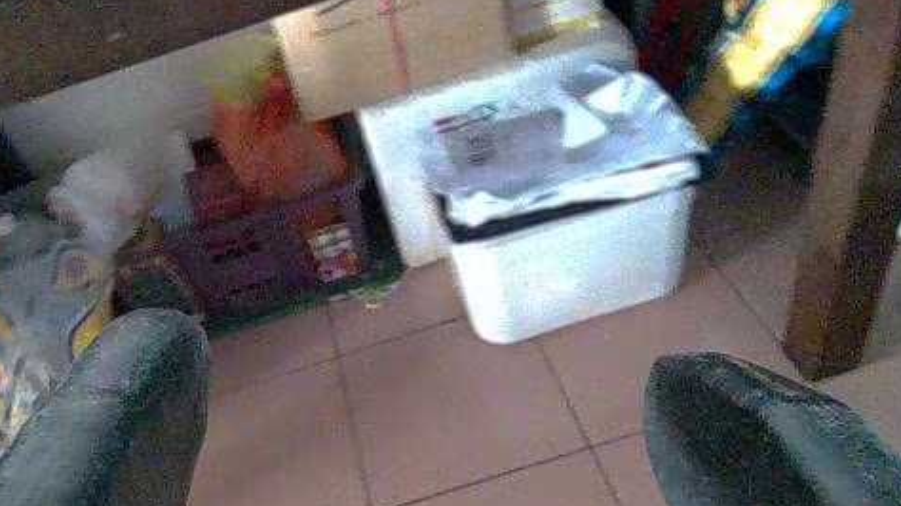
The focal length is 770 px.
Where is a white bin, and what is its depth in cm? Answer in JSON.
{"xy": [538, 278], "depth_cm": 101.4}
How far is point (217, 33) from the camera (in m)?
0.52
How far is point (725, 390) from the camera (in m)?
0.09
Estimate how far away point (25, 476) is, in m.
0.07
